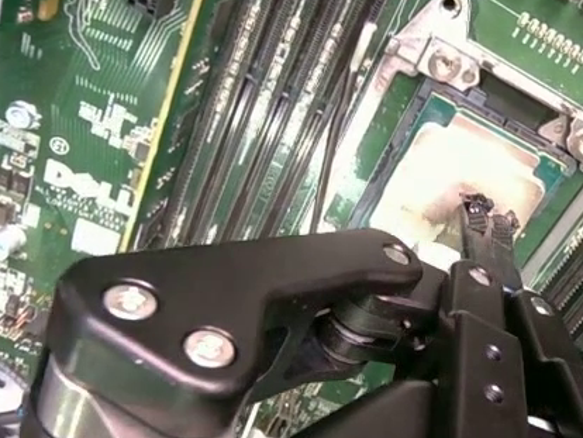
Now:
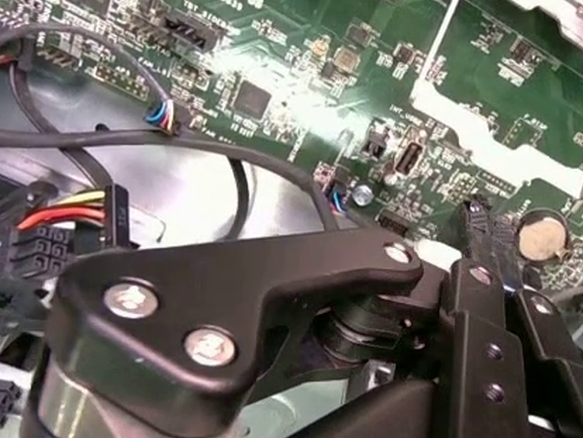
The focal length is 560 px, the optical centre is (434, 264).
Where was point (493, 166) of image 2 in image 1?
hidden
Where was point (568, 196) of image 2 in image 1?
hidden
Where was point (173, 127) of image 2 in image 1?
hidden
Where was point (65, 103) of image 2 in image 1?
out of view
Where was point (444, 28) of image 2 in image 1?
hidden
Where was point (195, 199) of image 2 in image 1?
hidden
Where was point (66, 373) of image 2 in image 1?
on the gripper
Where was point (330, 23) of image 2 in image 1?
hidden
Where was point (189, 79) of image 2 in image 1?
hidden
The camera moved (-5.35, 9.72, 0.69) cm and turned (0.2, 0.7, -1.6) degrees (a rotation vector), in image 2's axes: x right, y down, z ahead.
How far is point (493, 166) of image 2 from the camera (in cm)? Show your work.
Same point in image 1: hidden, so can't triangulate
Estimated depth ≈ 21.6 cm
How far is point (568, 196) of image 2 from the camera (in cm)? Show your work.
Same point in image 1: hidden, so can't triangulate
Estimated depth ≈ 22.3 cm
